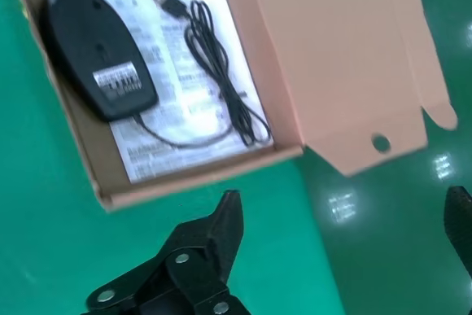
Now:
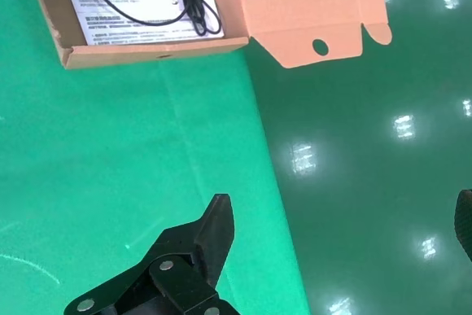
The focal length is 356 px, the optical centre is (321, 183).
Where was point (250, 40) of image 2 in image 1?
[304, 149]
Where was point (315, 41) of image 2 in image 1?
[374, 137]
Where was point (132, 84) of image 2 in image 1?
[178, 214]
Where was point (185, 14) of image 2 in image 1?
[232, 127]
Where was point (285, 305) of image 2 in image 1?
out of view
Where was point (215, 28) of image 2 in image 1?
[264, 136]
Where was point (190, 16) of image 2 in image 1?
[237, 129]
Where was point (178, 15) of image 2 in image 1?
[224, 130]
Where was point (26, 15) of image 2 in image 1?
[67, 161]
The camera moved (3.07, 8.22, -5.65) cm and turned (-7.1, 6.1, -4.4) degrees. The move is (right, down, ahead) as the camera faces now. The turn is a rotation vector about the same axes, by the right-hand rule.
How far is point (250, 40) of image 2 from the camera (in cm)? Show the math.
In image 1: (304, 149)
Lens distortion: small
Corrected for the turn = (304, 149) rotated by (7.1, -6.1, 4.4) degrees = (269, 100)
Shift in y = 100 - 40 = 60 px
Pixels from centre = 100 - 183 = -83 px
Depth = (focal length · move down - pixels from centre · move ahead) / shift = (356 · 8.22 - (-83) · (-5.65)) / 60 = (2926.32 - 468.95) / 60 = 2457.37 / 60 = 41.0 cm
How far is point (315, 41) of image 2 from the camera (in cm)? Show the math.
In image 1: (374, 137)
Lens distortion: small
Corrected for the turn = (374, 137) rotated by (7.1, -6.1, 4.4) degrees = (342, 95)
Shift in y = 95 - 41 = 54 px
Pixels from centre = 95 - 183 = -88 px
Depth = (focal length · move down - pixels from centre · move ahead) / shift = (356 · 8.22 - (-88) · (-5.65)) / 54 = (2926.32 - 497.2) / 54 = 2429.12 / 54 = 45.0 cm
